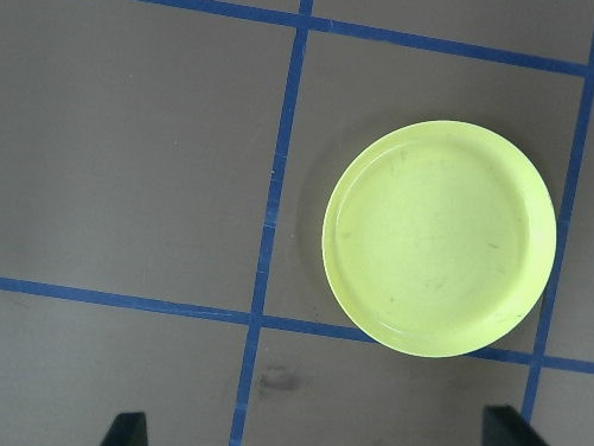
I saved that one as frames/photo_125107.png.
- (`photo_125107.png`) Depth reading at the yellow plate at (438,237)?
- Close to 44.5cm.
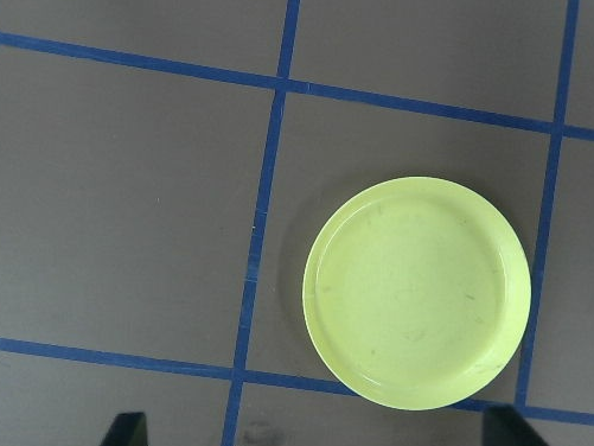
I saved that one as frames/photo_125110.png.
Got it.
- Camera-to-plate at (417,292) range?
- The camera is 45.4cm from the plate at (417,292).
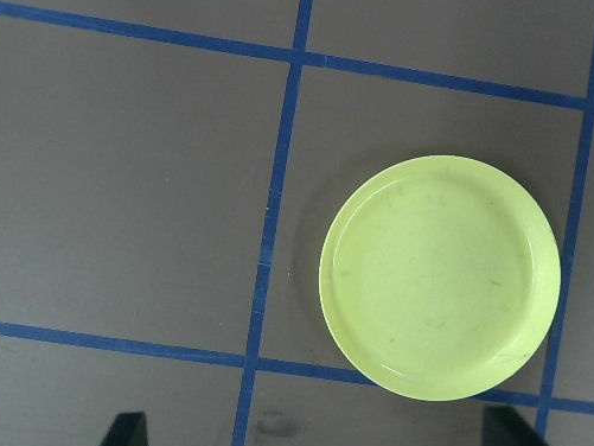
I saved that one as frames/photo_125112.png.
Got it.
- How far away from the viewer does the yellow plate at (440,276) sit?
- Depth: 43.2cm.
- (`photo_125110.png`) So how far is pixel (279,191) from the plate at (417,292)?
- It comes to 14.0cm.
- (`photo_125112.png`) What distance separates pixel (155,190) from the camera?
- Maybe 41.0cm.
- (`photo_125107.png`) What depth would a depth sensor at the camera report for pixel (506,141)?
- Depth: 42.9cm.
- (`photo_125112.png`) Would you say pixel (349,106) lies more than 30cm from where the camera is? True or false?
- True
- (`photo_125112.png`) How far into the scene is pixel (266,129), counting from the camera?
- About 41.6cm.
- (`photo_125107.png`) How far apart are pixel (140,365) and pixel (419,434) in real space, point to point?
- Estimated: 23.6cm.
